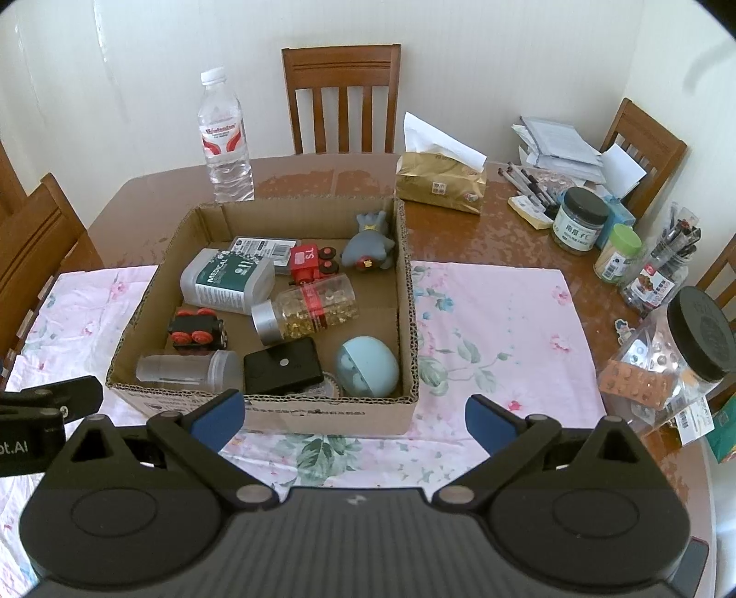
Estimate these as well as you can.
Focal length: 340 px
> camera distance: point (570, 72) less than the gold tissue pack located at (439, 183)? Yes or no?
No.
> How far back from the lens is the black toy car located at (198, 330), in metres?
It's roughly 0.274 metres from the lens.
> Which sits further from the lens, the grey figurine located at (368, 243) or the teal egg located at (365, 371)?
The grey figurine is the farther one.
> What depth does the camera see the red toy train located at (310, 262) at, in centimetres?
The red toy train located at (310, 262) sits about 35.1 centimetres away.
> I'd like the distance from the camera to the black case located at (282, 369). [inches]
The depth is 11.2 inches.
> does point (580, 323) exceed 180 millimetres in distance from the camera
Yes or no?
Yes.
